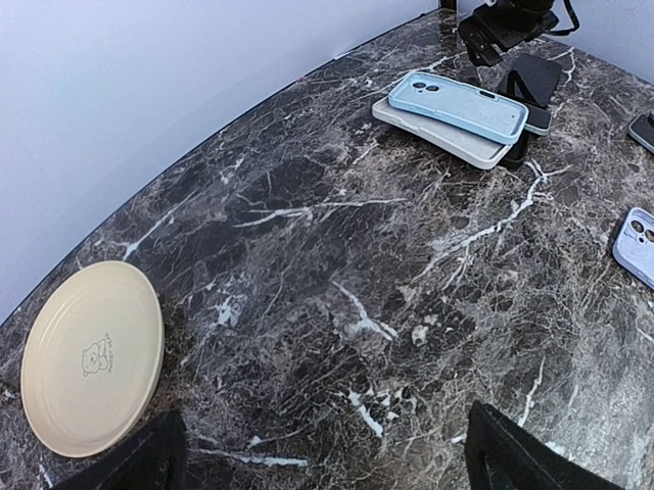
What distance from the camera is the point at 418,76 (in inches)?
15.27

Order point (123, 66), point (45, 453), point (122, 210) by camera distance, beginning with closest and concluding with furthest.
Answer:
point (45, 453) → point (123, 66) → point (122, 210)

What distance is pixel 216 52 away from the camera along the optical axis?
1.365ft

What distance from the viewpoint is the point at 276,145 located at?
409 millimetres

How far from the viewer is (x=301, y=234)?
323mm

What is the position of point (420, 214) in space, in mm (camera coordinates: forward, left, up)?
(307, -92, 29)

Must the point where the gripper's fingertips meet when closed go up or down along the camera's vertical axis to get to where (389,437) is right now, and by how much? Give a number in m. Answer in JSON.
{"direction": "down", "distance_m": 0.074}

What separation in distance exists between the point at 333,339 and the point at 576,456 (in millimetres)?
205

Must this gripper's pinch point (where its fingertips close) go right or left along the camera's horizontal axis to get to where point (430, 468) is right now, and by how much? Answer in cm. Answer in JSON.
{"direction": "right", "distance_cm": 7.1}

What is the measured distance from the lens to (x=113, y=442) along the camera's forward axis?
0.218 metres

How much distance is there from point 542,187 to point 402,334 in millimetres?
207

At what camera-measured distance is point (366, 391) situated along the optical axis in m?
0.231

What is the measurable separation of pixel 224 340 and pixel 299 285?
78 millimetres

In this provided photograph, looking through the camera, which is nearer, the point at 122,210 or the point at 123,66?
the point at 123,66

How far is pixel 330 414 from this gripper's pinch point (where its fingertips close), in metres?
0.148

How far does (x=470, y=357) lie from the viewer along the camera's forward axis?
227 millimetres

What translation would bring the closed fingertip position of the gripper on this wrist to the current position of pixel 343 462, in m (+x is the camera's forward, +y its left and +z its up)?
(0.112, -0.015, -0.091)

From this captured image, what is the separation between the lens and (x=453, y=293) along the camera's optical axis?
10.17 inches

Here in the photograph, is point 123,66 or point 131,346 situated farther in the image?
point 123,66

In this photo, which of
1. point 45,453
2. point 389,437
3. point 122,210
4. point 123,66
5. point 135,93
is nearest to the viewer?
point 389,437

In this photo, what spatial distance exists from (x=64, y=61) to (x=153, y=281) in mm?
279

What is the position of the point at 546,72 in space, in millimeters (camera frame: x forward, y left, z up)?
(404, -341, 260)

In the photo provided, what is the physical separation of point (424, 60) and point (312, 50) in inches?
7.16

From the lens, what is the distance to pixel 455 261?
274 millimetres

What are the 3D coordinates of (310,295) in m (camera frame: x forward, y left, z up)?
(0.285, 0.007, -0.040)

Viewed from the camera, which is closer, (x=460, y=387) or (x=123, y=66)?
(x=460, y=387)

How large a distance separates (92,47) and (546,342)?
21.08 inches
